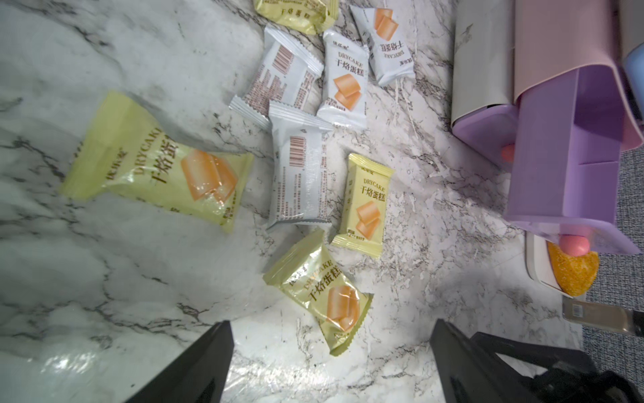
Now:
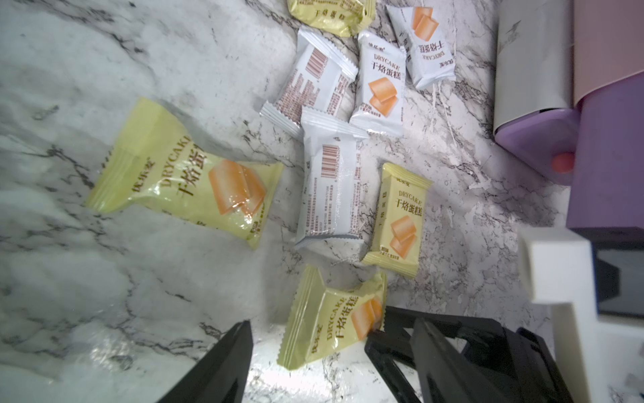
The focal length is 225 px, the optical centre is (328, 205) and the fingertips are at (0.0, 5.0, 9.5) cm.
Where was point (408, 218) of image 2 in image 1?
[372, 203]
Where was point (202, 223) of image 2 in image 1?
[176, 209]
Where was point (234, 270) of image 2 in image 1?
[209, 254]
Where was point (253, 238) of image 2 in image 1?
[226, 223]
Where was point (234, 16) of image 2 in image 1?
[200, 12]
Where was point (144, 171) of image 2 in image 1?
[116, 160]
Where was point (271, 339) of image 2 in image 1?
[247, 316]
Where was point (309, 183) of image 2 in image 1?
[279, 171]
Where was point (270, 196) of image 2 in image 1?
[242, 184]
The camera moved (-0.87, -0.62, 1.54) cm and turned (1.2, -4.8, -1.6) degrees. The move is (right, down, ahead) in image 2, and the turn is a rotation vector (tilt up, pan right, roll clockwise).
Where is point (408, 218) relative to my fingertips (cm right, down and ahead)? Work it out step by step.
Same point in image 1: (372, 203)
Lens distortion: small
Corrected for the turn = (372, 203) rotated by (-1.2, 4.8, 1.6) degrees = (392, 209)
Shift in x = 392 − 408 = -16 px
Pixels from centre = 392 − 328 = 64 px
Depth = (focal length × move right − pixels from centre × move ahead) / shift = (225 × (-0.87) − 64 × 1.54) / (-16) = (-195.75 − 98.56) / (-16) = -294.31 / (-16) = 18.4 cm
Right of the camera = (x − centre x) × depth / focal length = (408 − 328) × 18.4 / 225 = 6.5 cm
Down from the camera = (y − centre y) × depth / focal length = (218 − 205) × 18.4 / 225 = 1.1 cm
From the fingertips = (right, down, depth) − fingertips = (6.5, 1.1, 18.4) − (0.0, 5.0, 9.5) = (6.5, -3.9, 8.9) cm
Is that point where the fingertips would close? no
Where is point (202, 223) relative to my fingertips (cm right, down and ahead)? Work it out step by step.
Same point in image 1: (176, 209)
Lens distortion: small
Corrected for the turn = (176, 209) rotated by (-1.2, 4.8, 1.6) degrees = (202, 210)
Shift in y = 210 − 223 = -13 px
Pixels from centre = 210 − 205 = 5 px
Depth = (focal length × move down − pixels from centre × move ahead) / shift = (225 × (-0.62) − 5 × 1.54) / (-13) = (-139.5 − 7.7) / (-13) = -147.2 / (-13) = 11.3 cm
Right of the camera = (x − centre x) × depth / focal length = (202 − 328) × 11.3 / 225 = -6.3 cm
Down from the camera = (y − centre y) × depth / focal length = (223 − 205) × 11.3 / 225 = 0.9 cm
From the fingertips = (right, down, depth) − fingertips = (-6.3, 0.9, 11.3) − (0.0, 5.0, 9.5) = (-6.3, -4.1, 1.8) cm
Is that point where the fingertips would close? no
